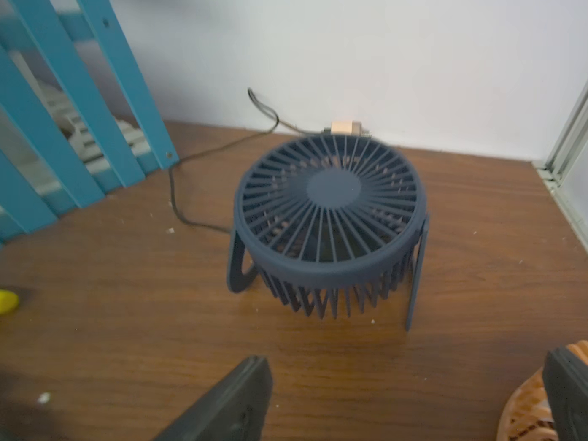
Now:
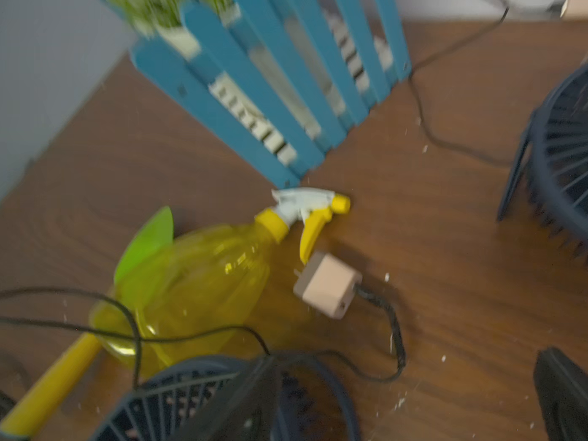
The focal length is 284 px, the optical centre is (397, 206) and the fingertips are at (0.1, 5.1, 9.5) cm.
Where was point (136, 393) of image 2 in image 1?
out of view
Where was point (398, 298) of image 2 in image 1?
[56, 425]
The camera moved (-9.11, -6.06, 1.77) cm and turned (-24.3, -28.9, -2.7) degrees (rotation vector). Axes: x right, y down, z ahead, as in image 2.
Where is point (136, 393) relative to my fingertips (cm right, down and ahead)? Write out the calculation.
Same point in image 1: out of view, so can't triangulate
Depth ≈ 17.6 cm
Right of the camera ≈ -16.3 cm
Down from the camera ≈ 10.8 cm
Offset = (right, down, depth) - fingertips = (-16.3, 10.8, 17.6) - (0.1, 5.1, 9.5) = (-16.4, 5.7, 8.1) cm
Between the fingers? no
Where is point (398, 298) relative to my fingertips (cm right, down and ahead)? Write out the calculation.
Same point in image 1: (56, 425)
Lens distortion: small
Without the rotation = (56, 425) rotated by (24.3, 28.9, 2.7) degrees = (306, 231)
Parallax in x = 306 - 398 = -92 px
Pixels from centre = 306 - 397 = -91 px
Depth = (focal length × move right - pixels from centre × move ahead) / parallax = (284 × (-9.11) - (-91) × 1.77) / (-92) = (-2587.24 - (-161.07)) / (-92) = -2426.17 / (-92) = 26.4 cm
Right of the camera ≈ 0.1 cm
Down from the camera ≈ 8.0 cm
Offset = (right, down, depth) - fingertips = (0.1, 8.0, 26.4) - (0.1, 5.1, 9.5) = (0.0, 2.9, 16.9) cm
Between the fingers? no
